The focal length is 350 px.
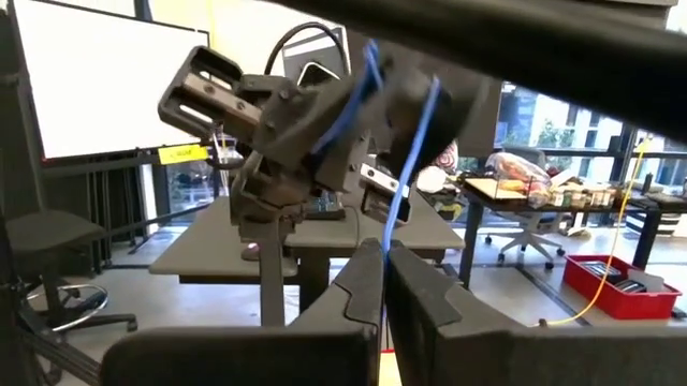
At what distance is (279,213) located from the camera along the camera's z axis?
324mm

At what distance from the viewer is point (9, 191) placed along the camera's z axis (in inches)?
78.74

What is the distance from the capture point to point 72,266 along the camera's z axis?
2.277m

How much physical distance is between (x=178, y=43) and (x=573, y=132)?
365.8 cm

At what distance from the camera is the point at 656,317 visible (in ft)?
7.360

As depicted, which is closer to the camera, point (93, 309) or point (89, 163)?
point (93, 309)

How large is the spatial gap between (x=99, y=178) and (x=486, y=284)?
2.865 metres

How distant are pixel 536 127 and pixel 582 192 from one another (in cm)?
166.1

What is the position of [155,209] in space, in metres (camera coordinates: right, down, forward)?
(-1.695, 0.134, 2.996)

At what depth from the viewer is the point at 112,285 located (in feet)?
7.495

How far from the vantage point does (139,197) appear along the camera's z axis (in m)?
2.752

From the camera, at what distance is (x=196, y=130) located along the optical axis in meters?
0.218

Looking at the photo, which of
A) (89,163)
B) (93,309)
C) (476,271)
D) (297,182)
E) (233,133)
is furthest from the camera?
(476,271)

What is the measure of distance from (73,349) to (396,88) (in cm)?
61.0

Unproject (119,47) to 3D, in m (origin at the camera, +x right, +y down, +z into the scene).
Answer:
(-1.489, -0.947, 2.216)

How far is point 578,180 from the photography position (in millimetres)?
2096

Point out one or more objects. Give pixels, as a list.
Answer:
- wire [392,219]

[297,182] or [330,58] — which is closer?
[297,182]
